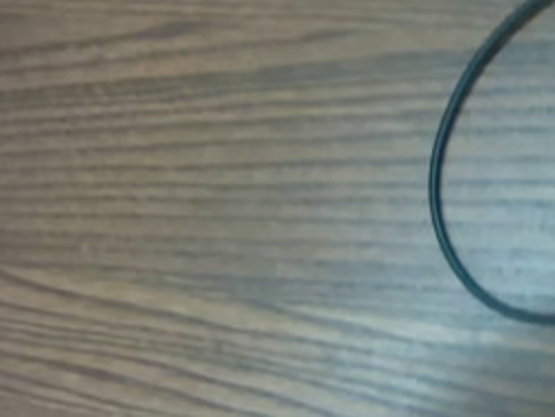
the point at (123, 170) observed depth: 13.2 in
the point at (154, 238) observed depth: 12.8 in
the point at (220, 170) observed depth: 12.6 in
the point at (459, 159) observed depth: 11.1 in
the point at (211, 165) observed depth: 12.7 in
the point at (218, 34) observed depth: 13.0 in
